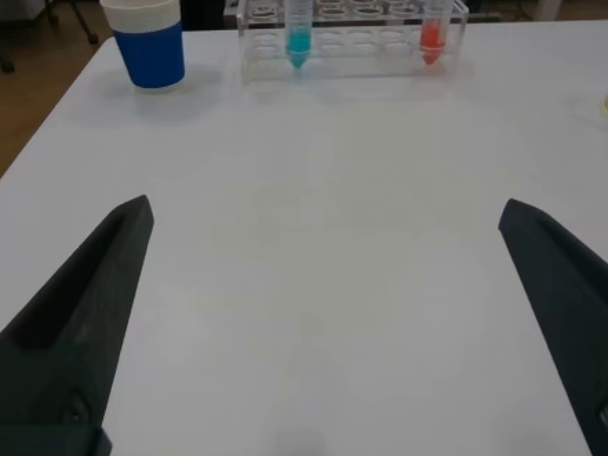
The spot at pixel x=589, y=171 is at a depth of 38 cm.
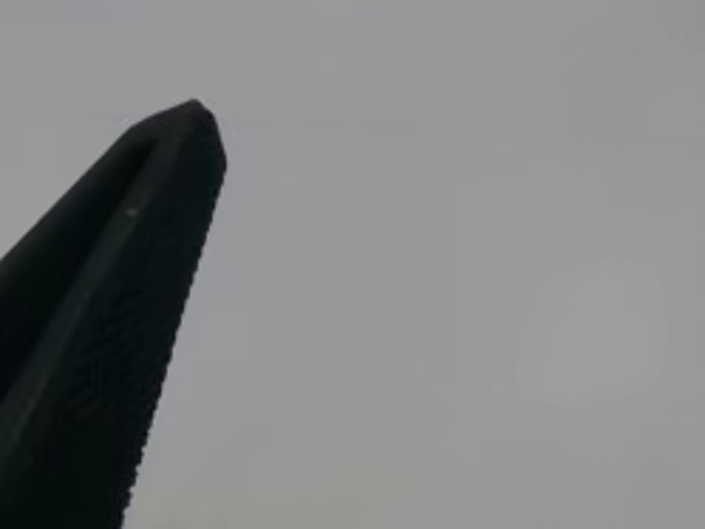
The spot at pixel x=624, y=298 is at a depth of 28 cm.
